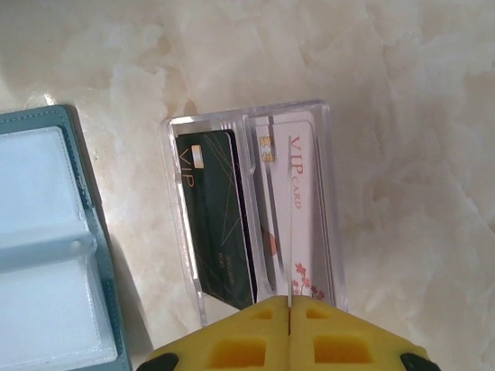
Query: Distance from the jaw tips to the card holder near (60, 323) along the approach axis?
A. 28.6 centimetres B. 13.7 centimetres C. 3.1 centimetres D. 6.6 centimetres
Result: D. 6.6 centimetres
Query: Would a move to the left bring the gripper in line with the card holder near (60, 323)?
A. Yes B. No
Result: A. Yes
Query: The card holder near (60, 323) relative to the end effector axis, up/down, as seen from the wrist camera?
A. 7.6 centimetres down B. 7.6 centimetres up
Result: A. 7.6 centimetres down
